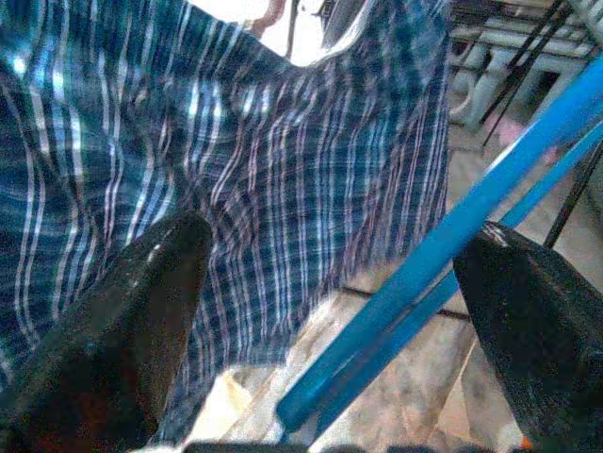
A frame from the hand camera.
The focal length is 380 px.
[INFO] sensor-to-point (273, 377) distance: 0.764 m.
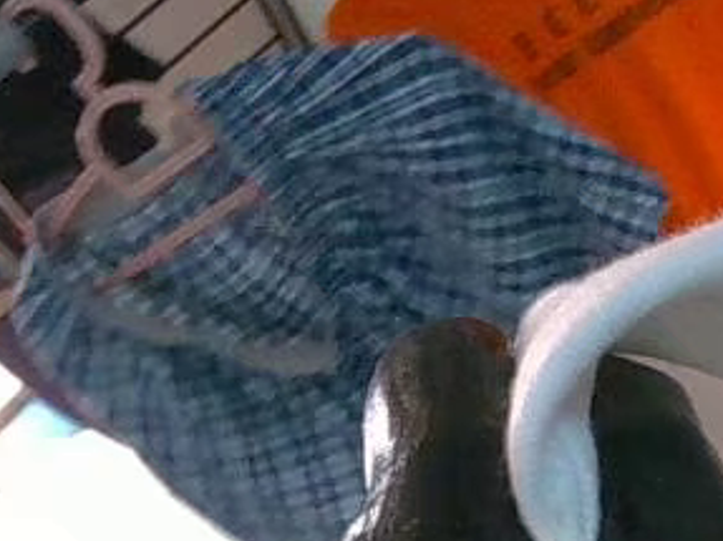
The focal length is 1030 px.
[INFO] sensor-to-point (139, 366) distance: 0.765 m.
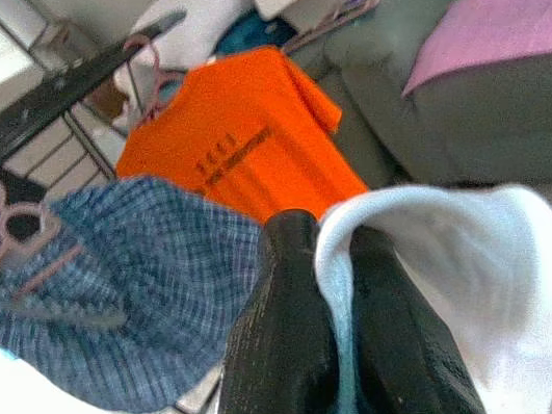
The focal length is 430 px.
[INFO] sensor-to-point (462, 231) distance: 0.082 m.
